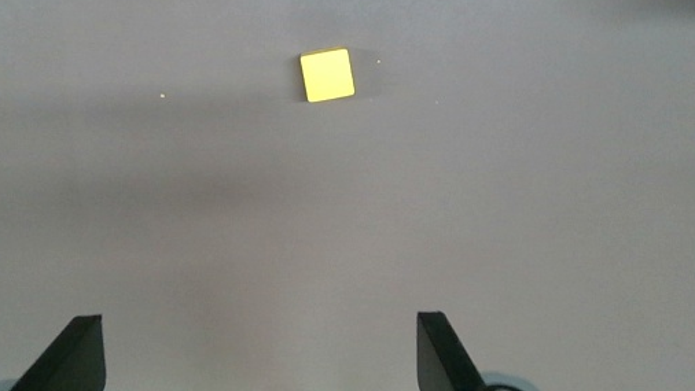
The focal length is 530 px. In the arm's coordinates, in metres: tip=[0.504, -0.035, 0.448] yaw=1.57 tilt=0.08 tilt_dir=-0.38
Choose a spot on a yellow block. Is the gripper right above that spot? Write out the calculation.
Yellow block: at (327, 73)
Where the gripper would land: (294, 106)
Error right in the picture ≈ 0.035 m
Error up in the picture ≈ 0.041 m
Picture right, in the arm's axes = (cos(yaw), sin(yaw)) = (cos(1.57), sin(1.57)) = (0.001, 1.000)
Picture up, in the arm's axes = (-sin(yaw), cos(yaw)) = (-1.000, 0.001)
Move = error right × picture right + error up × picture up = 0.035 × (0.001, 1.000) + 0.041 × (-1.000, 0.001) = (-0.041, 0.035) m
Target = tip + move = (0.504, -0.035) + (-0.041, 0.035) = (0.463, 0.000) m
Length of the move = √((-0.041)² + 0.035²) = 0.054 m
Lined up (within 0.02 m)? 0.054 ≥ 0.02, so no
